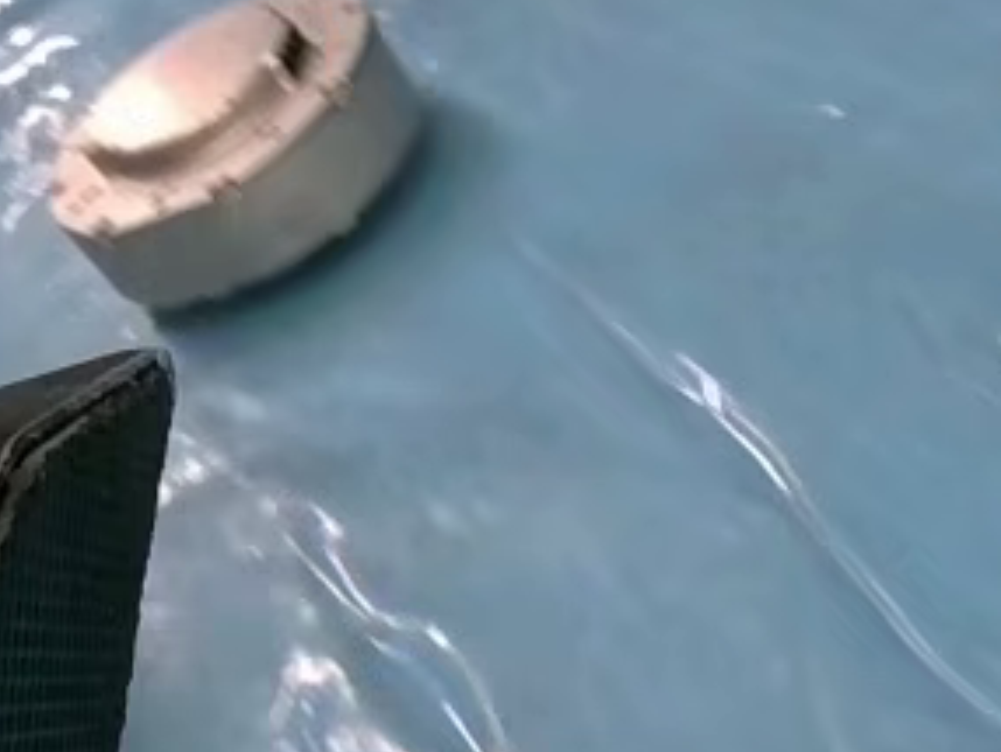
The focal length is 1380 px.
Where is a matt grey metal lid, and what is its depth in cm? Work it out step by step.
Location: (239, 145)
Edge pixels: (80, 247), (390, 50)
Apparent size = sqrt((390 - 80)^2 + (247 - 50)^2) = 367 px
True size ≈ 8.7 cm
Depth = focal length * true size / apparent size = 1380 * 8.7 / 367 = 32.7 cm
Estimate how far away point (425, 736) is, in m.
0.213
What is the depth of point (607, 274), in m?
0.276
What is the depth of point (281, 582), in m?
0.254
